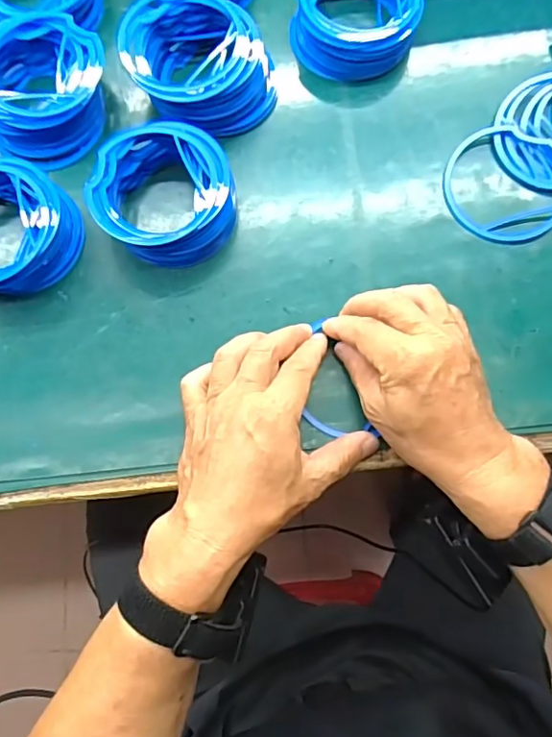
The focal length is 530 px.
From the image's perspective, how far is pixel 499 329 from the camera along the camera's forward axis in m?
0.39

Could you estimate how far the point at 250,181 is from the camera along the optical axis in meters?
0.42

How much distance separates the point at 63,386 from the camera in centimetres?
38.2

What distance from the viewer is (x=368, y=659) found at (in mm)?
432

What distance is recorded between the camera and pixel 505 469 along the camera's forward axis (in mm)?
317

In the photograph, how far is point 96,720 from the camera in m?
0.28

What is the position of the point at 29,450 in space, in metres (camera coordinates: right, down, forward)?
(-0.175, 0.058, 0.370)

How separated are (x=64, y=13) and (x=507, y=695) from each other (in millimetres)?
685

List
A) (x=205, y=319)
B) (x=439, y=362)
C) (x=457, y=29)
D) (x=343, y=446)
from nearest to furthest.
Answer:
(x=439, y=362) < (x=343, y=446) < (x=205, y=319) < (x=457, y=29)

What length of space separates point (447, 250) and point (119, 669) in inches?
14.06

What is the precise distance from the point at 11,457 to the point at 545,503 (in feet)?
1.14

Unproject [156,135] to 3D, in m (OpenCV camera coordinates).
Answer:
(-0.090, -0.174, 0.402)

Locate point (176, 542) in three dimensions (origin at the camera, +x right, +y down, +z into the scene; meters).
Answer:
(-0.059, 0.102, 0.308)

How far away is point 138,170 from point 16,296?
13.5cm

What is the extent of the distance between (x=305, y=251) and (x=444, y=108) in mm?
167

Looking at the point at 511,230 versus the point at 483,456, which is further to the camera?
the point at 511,230

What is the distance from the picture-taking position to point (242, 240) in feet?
1.35

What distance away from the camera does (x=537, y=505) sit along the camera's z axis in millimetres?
307

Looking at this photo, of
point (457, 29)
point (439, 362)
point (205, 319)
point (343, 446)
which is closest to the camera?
point (439, 362)

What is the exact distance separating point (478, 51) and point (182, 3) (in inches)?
9.53

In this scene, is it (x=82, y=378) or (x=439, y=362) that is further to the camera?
(x=82, y=378)

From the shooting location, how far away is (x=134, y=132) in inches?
15.61

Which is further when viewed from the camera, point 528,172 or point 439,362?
point 528,172
